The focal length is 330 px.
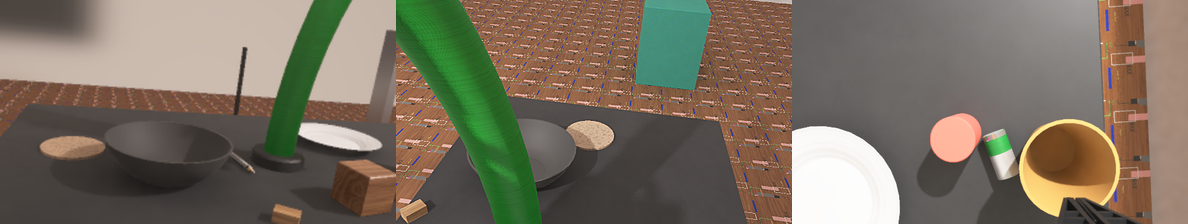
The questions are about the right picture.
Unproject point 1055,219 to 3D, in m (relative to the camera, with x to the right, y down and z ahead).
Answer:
(0.075, 0.122, 0.370)

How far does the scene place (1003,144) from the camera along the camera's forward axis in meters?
0.34

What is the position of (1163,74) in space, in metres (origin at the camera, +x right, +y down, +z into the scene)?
(0.520, -0.112, 0.968)

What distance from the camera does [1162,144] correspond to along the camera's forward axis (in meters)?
1.00

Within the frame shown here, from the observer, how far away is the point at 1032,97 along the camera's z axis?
36.5 centimetres

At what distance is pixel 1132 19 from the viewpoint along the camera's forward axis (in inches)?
42.74

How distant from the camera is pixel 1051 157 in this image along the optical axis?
0.36 metres

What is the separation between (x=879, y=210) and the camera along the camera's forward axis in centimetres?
37.2

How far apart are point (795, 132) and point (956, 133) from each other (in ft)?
0.63

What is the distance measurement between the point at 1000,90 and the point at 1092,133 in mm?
127

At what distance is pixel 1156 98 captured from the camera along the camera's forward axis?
1.02m

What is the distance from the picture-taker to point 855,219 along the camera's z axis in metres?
0.38

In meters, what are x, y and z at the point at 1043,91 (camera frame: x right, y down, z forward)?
(0.060, -0.022, 0.364)

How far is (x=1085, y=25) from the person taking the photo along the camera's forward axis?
358mm
